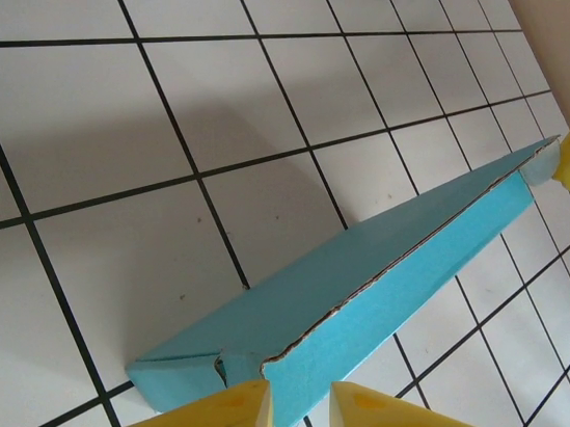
<question>How far away from the fingertips is the teal box at 302,328?</question>
<answer>33 mm.</answer>
